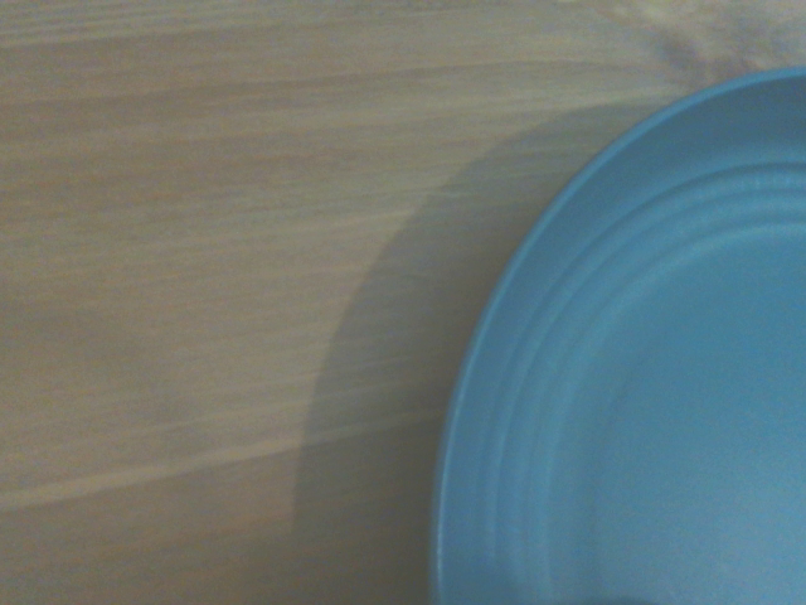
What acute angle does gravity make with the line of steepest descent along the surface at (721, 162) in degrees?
47°
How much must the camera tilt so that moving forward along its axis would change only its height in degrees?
18°
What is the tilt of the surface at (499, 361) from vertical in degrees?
37°
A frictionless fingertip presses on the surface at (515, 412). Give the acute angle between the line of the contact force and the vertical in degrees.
27°
